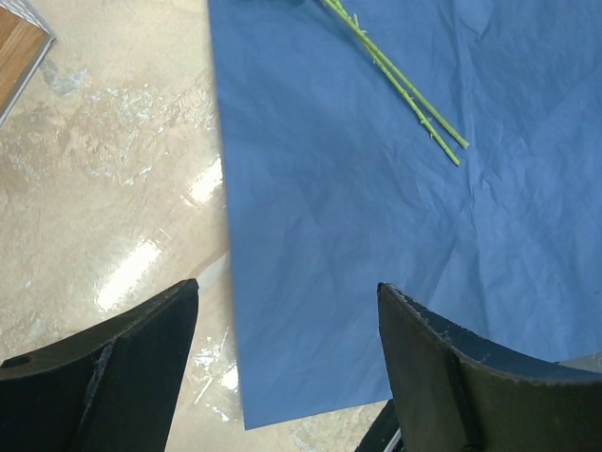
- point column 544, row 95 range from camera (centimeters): 43
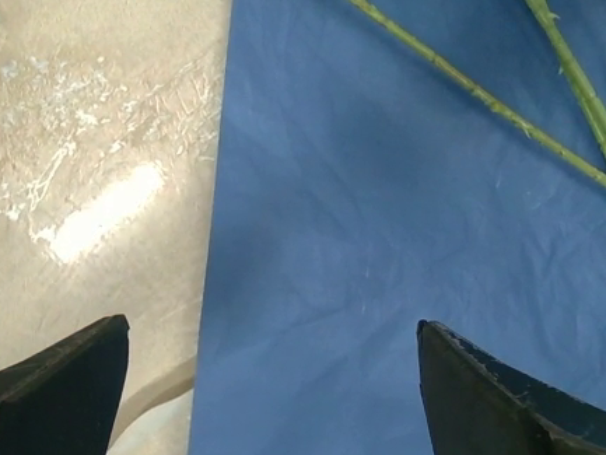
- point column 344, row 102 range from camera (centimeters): 26
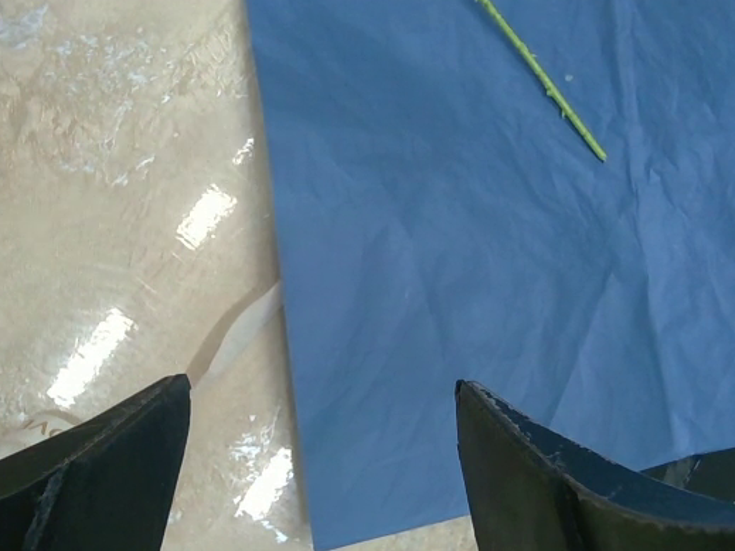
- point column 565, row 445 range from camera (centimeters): 10
